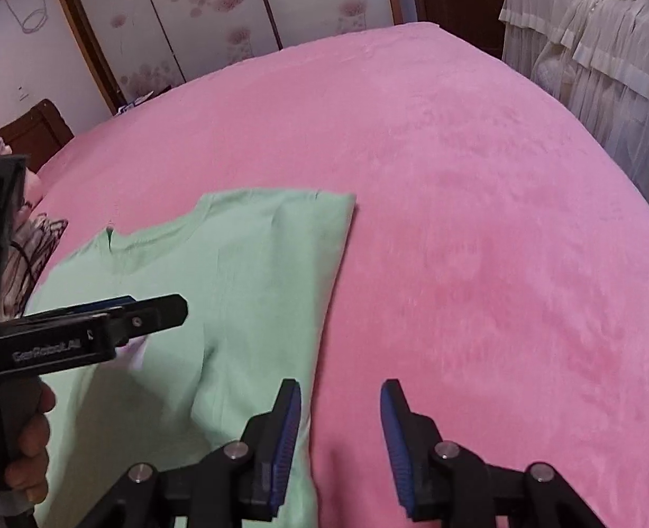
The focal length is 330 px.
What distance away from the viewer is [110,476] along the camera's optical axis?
153 mm

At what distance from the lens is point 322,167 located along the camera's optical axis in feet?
1.034

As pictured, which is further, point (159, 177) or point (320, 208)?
point (159, 177)

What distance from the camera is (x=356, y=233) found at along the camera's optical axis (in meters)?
0.235

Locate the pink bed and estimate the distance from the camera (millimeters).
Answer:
[487,235], 204 millimeters

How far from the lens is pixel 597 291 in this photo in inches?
6.02

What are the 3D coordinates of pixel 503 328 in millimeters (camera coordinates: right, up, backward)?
(100, -34, -158)

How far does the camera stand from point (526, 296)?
6.56 inches

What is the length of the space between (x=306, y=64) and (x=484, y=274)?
0.770m

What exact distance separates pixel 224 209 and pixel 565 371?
0.302 metres

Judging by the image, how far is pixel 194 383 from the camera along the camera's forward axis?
0.188m

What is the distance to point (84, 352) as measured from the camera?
10.5 centimetres

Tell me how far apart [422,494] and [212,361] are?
165mm

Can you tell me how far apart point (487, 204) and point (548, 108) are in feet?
0.832

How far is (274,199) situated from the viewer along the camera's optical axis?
0.927 feet

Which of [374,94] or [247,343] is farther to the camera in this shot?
[374,94]

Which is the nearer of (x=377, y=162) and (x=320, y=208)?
(x=320, y=208)

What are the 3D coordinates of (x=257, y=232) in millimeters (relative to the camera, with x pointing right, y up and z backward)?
(-54, 26, -260)
